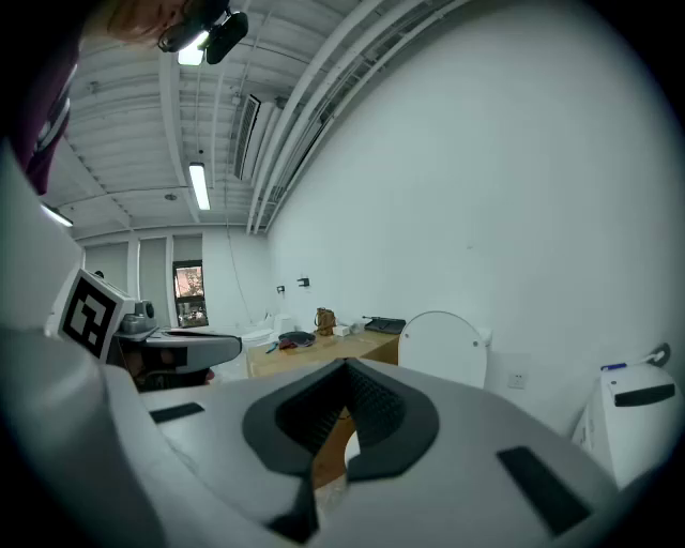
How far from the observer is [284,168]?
188.3 cm

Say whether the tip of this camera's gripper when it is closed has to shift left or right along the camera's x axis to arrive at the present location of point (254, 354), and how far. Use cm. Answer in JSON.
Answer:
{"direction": "left", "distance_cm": 52.6}

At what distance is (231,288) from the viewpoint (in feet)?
11.07

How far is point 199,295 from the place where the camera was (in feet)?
10.14

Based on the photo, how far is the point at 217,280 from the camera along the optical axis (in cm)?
323.2

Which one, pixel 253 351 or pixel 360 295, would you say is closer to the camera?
pixel 253 351

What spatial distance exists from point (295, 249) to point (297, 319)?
1057 mm

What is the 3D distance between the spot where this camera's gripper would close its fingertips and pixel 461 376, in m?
0.61

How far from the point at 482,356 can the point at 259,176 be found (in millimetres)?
2686

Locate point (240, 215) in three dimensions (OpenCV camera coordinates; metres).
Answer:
(-2.384, -1.410, 3.199)

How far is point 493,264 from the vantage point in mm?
524

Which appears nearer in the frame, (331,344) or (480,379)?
(480,379)

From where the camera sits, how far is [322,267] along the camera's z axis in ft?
5.38

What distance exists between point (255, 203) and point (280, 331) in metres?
2.17

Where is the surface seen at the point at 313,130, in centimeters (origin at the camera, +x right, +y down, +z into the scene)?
(-33.9, -159.1, 137.4)

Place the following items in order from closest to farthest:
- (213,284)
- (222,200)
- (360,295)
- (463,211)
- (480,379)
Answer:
(480,379) → (463,211) → (360,295) → (222,200) → (213,284)

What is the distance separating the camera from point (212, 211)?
2749mm

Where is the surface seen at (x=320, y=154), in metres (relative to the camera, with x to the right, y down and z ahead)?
(-0.264, -1.356, 1.527)

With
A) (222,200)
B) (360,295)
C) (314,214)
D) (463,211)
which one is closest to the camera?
(463,211)

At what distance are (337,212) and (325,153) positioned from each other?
0.74 meters

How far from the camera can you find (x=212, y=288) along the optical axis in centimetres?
315.8

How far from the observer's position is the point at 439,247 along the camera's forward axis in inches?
28.18

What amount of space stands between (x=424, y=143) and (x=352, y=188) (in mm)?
624

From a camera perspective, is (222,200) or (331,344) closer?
(331,344)

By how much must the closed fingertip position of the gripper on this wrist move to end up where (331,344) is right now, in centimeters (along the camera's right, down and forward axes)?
(-7.0, 34.0, 79.9)

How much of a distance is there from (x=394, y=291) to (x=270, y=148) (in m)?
1.93

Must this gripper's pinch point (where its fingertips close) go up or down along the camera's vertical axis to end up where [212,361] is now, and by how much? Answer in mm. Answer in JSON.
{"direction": "down", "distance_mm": 36}
